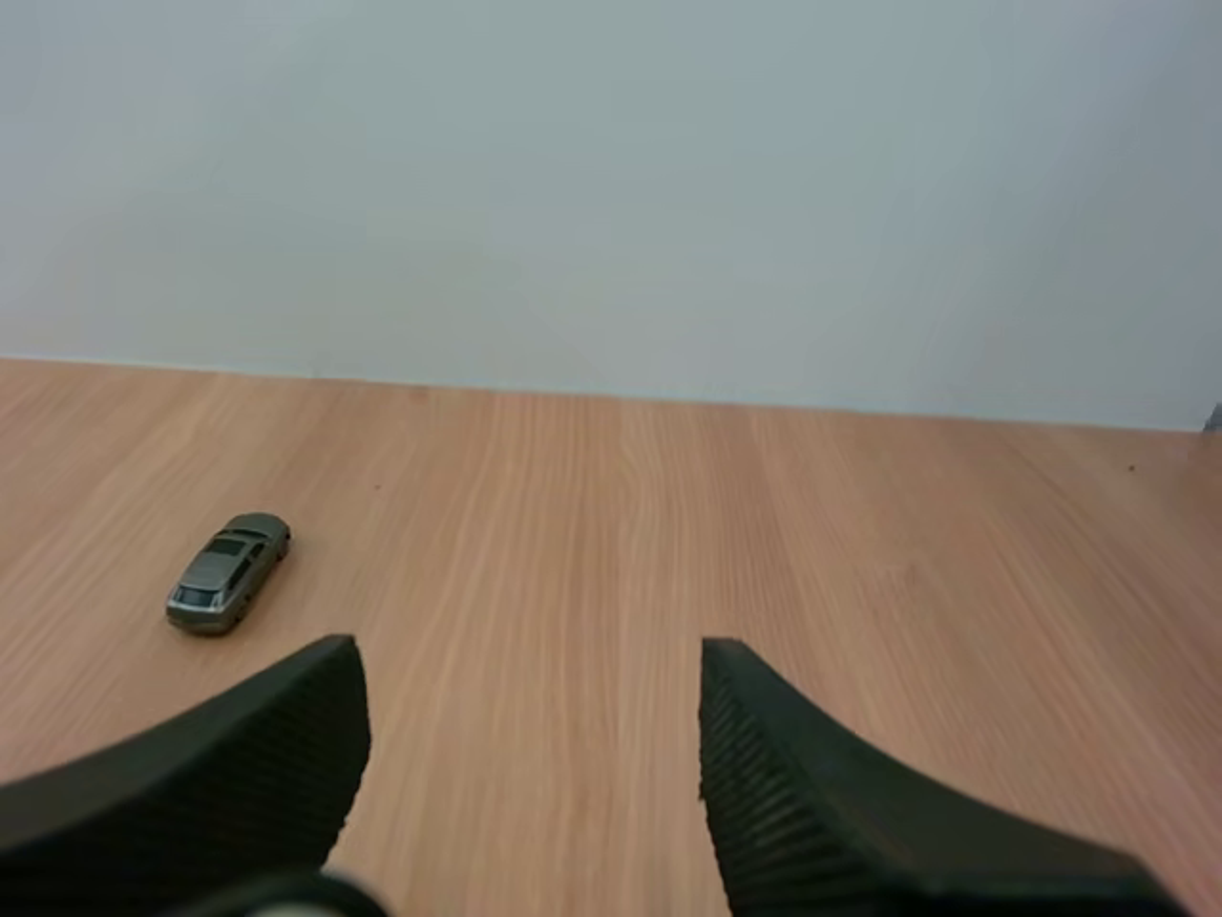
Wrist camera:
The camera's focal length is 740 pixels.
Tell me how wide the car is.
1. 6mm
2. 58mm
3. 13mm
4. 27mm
4
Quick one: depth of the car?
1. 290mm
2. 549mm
1
